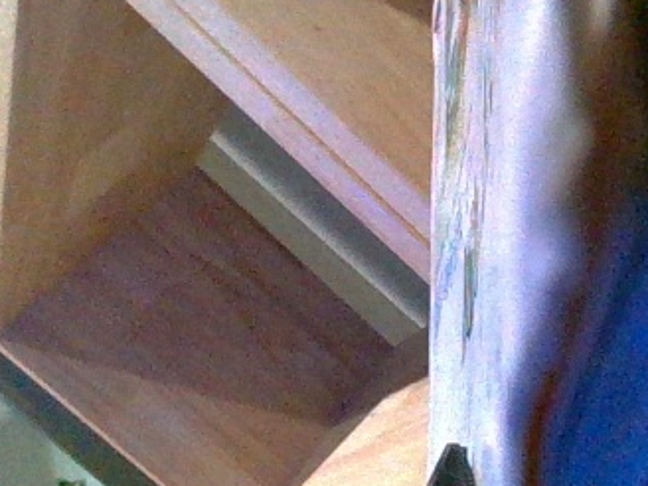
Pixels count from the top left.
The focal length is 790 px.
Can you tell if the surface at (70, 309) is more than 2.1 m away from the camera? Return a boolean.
false
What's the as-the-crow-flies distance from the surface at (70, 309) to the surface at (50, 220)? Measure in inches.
The distance is about 8.8 in.
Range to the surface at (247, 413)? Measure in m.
It's roughly 0.880 m from the lens.
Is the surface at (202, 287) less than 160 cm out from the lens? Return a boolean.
true
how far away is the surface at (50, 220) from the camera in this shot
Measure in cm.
Looks like 64.5 cm.
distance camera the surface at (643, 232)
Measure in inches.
2.5 in from the camera.
